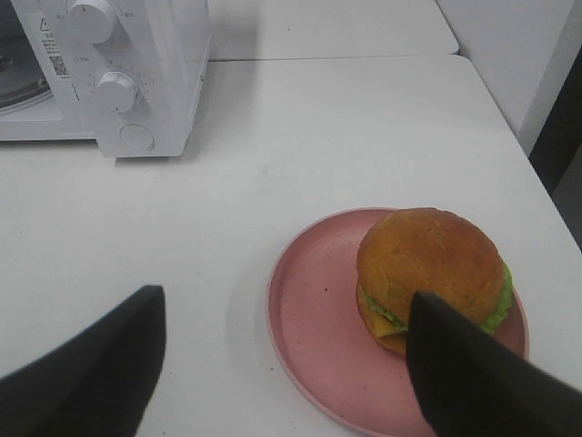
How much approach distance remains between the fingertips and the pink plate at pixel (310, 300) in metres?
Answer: roughly 0.230 m
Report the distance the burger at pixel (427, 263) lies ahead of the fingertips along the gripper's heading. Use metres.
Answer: roughly 0.129 m
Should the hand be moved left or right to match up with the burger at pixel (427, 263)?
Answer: right
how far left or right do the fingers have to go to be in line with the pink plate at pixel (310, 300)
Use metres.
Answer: right 0.021 m
